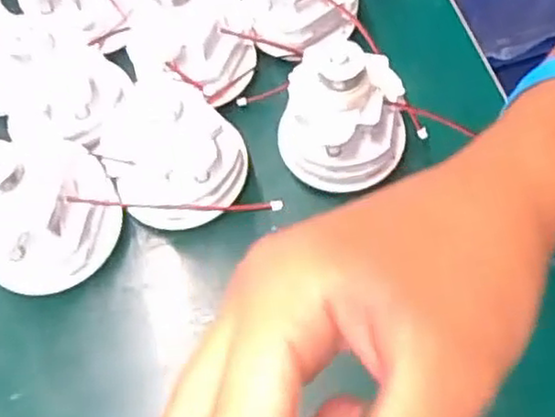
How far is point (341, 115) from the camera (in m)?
0.335
